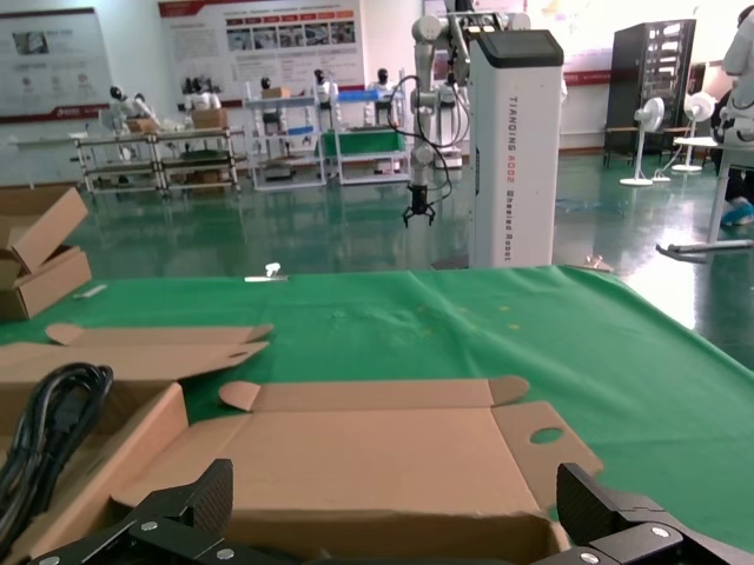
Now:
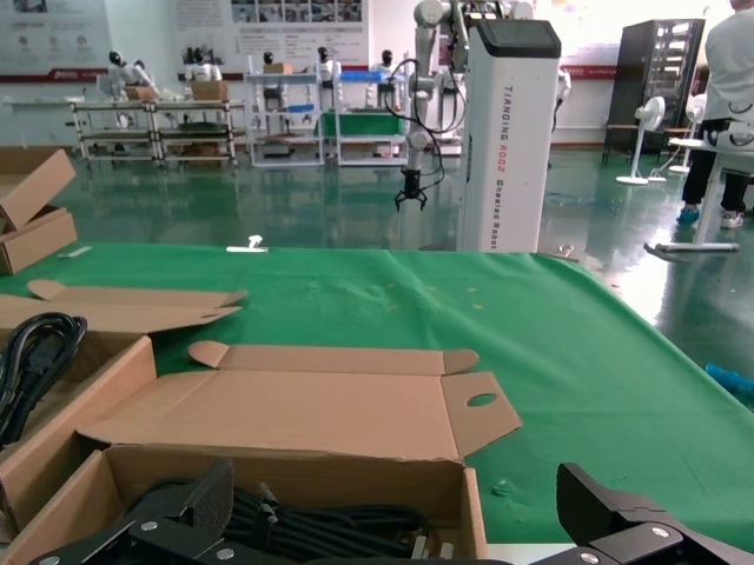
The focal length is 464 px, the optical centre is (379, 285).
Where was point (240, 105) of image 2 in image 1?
[240, 131]
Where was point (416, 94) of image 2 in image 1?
[418, 110]
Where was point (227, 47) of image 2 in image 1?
[225, 75]
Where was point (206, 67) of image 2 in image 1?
[205, 96]
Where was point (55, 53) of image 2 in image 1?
[58, 92]
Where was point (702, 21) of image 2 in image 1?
[693, 21]
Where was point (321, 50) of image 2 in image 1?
[317, 72]
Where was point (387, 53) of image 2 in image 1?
[382, 71]
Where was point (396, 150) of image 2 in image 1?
[397, 165]
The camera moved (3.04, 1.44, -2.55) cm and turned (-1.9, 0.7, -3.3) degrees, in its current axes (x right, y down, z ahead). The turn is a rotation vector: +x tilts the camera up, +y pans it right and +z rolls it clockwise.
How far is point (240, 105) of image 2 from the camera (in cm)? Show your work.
Same point in image 1: (240, 131)
Lens distortion: small
Corrected for the turn = (240, 131) rotated by (1.9, -0.7, 3.3) degrees = (242, 105)
Parallax in x = 242 - 240 = 2 px, too small to triangulate
Estimated depth ≈ 583.4 cm
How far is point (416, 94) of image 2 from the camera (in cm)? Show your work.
Same point in image 1: (418, 110)
Lens distortion: small
Corrected for the turn = (418, 110) rotated by (1.9, -0.7, 3.3) degrees = (423, 95)
Parallax in x = 423 - 416 = 7 px, too small to triangulate
Estimated depth ≈ 195.5 cm
